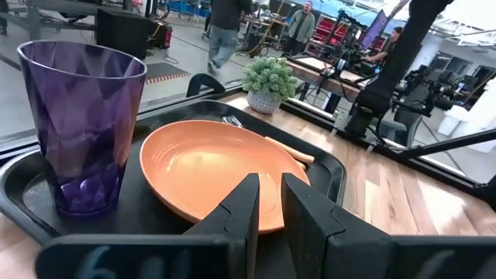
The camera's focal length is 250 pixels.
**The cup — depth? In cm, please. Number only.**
20.4

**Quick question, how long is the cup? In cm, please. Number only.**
17.1

